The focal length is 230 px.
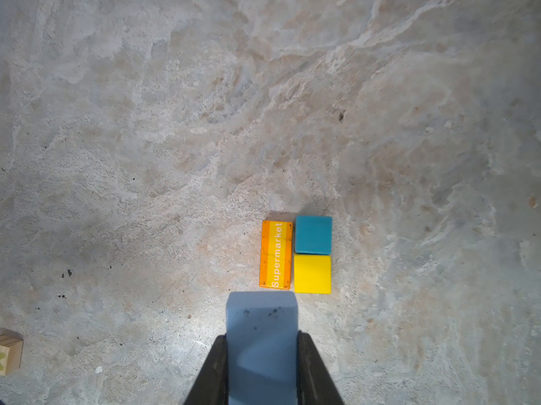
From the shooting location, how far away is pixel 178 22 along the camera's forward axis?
24.3 centimetres

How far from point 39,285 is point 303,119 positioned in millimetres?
330

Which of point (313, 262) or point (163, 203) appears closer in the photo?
point (313, 262)

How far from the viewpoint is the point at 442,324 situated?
0.205 m

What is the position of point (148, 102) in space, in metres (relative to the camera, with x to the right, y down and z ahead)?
(-0.128, -0.097, 0.241)

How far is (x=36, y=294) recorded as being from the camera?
0.240m

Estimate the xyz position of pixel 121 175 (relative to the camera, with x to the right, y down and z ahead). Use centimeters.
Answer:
(-15.9, -2.6, 23.9)

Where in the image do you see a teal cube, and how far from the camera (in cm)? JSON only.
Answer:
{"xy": [313, 233], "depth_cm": 19.0}

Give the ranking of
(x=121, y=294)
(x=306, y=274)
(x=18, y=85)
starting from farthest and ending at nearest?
(x=18, y=85) → (x=121, y=294) → (x=306, y=274)

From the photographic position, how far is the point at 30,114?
0.252m

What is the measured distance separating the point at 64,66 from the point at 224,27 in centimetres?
18.0

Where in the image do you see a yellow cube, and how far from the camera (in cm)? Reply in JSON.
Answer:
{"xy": [313, 274], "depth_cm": 18.8}

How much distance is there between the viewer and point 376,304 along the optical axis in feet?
0.690

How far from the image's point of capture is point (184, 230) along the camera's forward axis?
230 mm

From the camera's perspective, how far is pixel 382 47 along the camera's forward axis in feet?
0.735

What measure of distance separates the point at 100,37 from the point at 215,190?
7.91 inches

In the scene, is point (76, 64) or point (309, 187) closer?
point (309, 187)

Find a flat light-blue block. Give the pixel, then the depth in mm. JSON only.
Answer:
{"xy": [262, 326], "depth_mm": 86}

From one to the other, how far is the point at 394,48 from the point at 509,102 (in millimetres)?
107

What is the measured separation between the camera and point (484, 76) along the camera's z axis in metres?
0.215
